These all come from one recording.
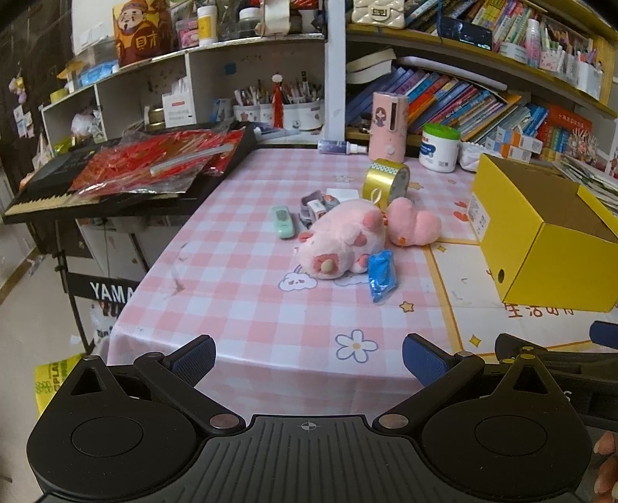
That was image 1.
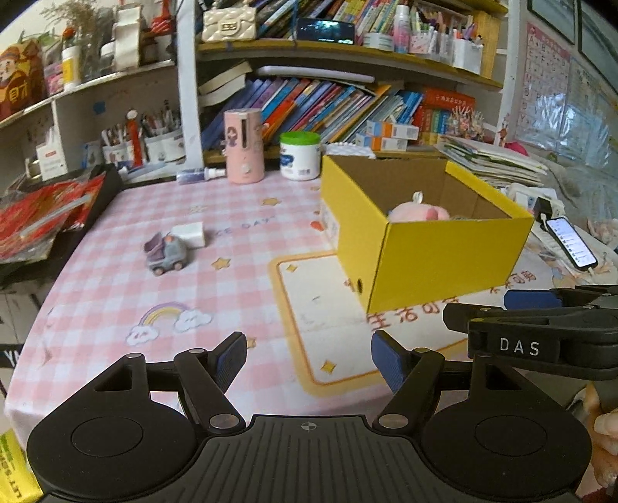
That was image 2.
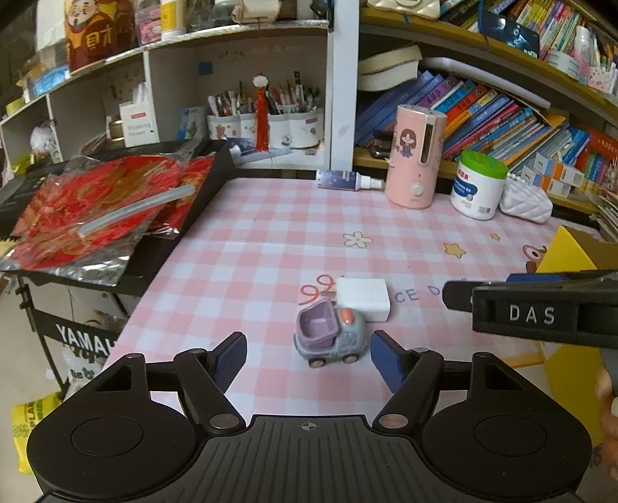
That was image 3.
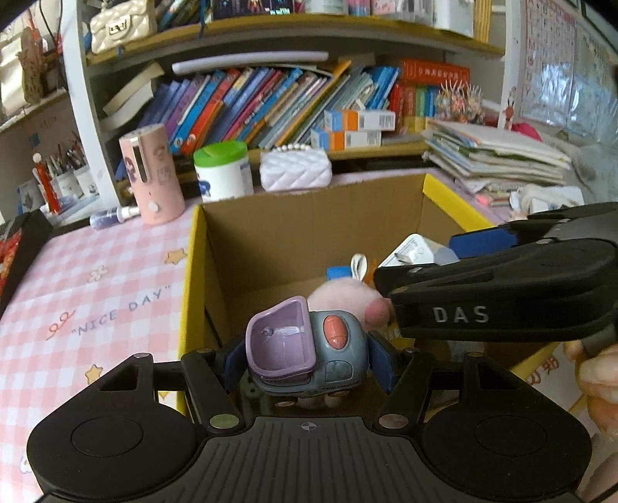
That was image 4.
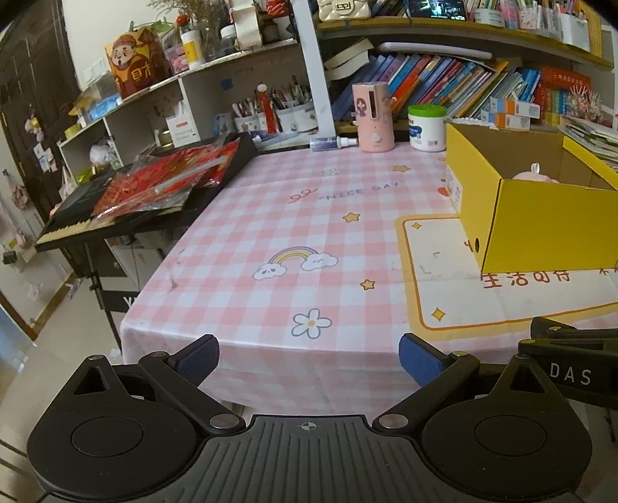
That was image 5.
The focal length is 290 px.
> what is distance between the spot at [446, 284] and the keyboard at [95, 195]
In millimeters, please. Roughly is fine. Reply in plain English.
A string stretched from the spot at [446, 284] to the keyboard at [95, 195] would measure 1052 mm.
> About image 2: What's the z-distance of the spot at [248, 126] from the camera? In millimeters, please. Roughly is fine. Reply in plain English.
The camera is separated from the spot at [248, 126] by 534 mm.
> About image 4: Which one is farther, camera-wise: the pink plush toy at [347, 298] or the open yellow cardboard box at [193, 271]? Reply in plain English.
From the camera's viewpoint, the farther of the pink plush toy at [347, 298] and the open yellow cardboard box at [193, 271] is the pink plush toy.
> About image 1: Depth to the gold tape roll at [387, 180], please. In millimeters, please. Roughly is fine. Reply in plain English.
The z-distance from the camera to the gold tape roll at [387, 180] is 393 mm.
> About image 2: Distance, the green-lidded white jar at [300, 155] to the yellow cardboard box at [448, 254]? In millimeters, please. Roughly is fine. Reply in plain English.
A string stretched from the green-lidded white jar at [300, 155] to the yellow cardboard box at [448, 254] would measure 418 mm.
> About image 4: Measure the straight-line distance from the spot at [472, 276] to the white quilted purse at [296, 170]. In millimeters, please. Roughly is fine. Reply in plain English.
The distance of the spot at [472, 276] from the white quilted purse at [296, 170] is about 428 mm.
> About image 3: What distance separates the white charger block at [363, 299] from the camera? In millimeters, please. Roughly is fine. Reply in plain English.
The white charger block at [363, 299] appears at a camera distance of 267 mm.
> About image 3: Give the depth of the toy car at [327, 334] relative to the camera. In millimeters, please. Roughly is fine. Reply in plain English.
From the lens, the toy car at [327, 334] is about 219 mm away.
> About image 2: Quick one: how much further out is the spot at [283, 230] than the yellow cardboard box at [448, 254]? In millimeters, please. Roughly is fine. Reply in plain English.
Behind the yellow cardboard box at [448, 254], at a greater camera distance, sits the spot at [283, 230], by 173 mm.
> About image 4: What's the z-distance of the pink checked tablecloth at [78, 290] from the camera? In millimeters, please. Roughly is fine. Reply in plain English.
The pink checked tablecloth at [78, 290] is at a depth of 333 mm.
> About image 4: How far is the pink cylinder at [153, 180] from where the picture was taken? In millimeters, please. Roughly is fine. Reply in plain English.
The pink cylinder at [153, 180] appears at a camera distance of 401 mm.
